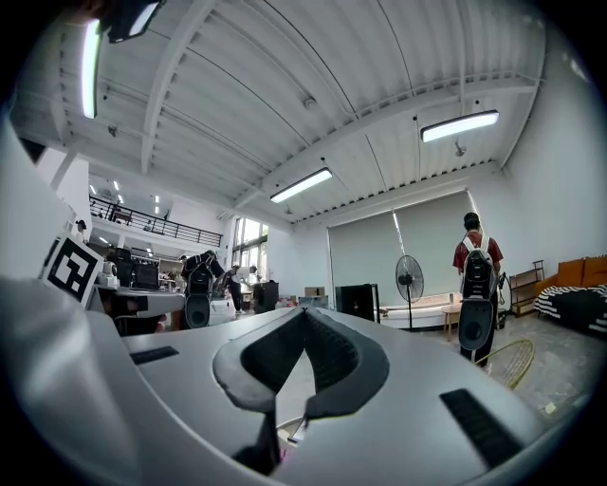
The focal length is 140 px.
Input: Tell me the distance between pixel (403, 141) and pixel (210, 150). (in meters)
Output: 2.85 metres.
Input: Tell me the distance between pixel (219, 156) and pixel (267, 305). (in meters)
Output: 3.48 metres.
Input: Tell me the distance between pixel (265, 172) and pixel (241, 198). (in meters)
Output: 0.86 metres.
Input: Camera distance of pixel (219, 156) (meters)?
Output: 1.82 metres.
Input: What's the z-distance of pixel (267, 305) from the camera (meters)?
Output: 3.51 metres.
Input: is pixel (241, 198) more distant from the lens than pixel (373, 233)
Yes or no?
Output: No.
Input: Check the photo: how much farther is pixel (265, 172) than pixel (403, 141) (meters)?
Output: 0.63 metres.
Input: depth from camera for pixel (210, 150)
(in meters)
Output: 1.68 metres.
